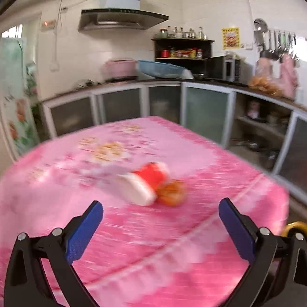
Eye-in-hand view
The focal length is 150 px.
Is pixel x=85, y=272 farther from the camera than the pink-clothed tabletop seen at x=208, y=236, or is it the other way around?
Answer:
pink-clothed tabletop seen at x=208, y=236
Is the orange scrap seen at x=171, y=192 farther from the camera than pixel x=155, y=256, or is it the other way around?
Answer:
orange scrap seen at x=171, y=192
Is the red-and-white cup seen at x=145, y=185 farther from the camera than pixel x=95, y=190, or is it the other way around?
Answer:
pixel x=95, y=190
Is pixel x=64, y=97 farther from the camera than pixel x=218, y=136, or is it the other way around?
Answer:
pixel x=218, y=136
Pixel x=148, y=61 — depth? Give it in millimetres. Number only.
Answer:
1249
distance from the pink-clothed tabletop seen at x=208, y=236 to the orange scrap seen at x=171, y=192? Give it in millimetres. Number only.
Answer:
110
